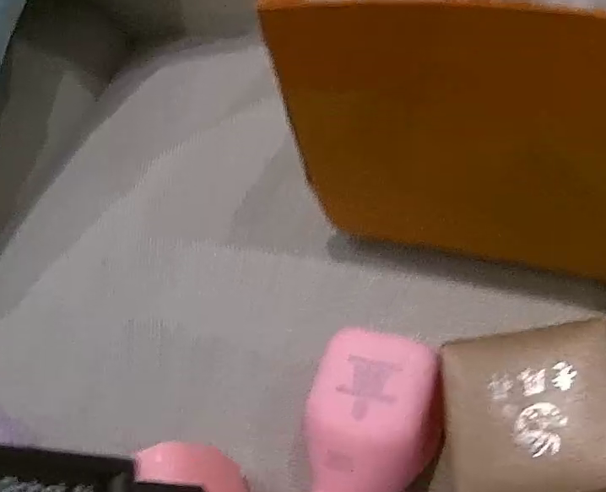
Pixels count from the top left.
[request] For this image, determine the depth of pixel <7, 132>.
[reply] approximately 45.7 centimetres
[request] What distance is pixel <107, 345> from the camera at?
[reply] approximately 33.1 centimetres
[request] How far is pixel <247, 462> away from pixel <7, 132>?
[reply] approximately 33.9 centimetres
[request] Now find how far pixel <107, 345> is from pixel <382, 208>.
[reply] approximately 17.1 centimetres
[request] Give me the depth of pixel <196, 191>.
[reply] approximately 38.1 centimetres
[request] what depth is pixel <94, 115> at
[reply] approximately 50.1 centimetres
